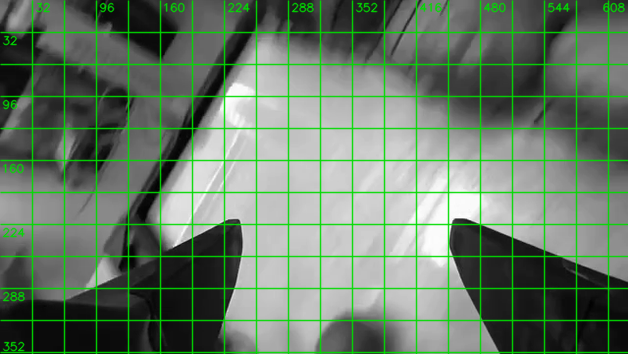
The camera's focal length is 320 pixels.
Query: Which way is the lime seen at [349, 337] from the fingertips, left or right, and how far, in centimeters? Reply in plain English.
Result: Roughly 1.2 cm to the right for the lime seen at [349, 337].
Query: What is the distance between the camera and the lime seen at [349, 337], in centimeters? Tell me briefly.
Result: 21.9 cm.
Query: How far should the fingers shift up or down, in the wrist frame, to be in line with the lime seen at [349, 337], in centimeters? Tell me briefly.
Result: Target offset 12.2 cm down.
